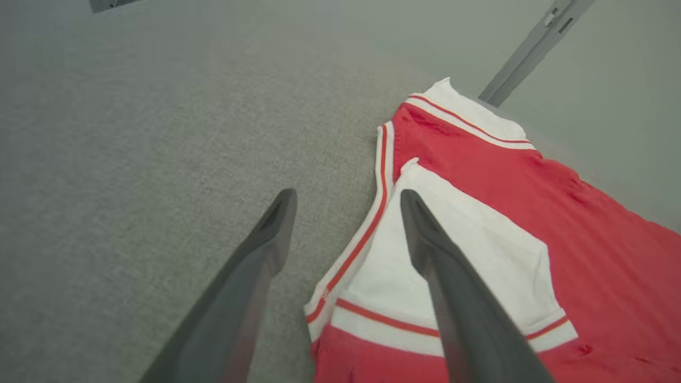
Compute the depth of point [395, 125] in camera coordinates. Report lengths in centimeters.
22.0 centimeters.

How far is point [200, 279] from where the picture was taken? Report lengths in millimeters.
126 millimeters.

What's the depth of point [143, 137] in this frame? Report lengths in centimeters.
15.9 centimeters.

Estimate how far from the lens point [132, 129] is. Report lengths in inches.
6.3 inches.

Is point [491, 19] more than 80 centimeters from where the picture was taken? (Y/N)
N.

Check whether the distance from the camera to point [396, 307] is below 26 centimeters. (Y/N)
Y.

